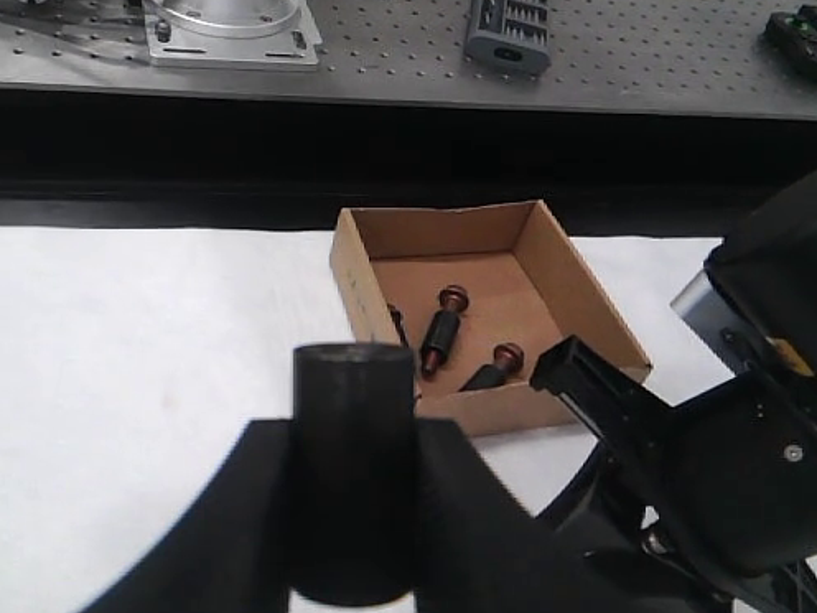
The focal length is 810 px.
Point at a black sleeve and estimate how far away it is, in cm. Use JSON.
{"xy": [351, 394], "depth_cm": 10.9}
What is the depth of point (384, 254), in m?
0.549
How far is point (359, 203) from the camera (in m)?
0.636
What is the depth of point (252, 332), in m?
0.491
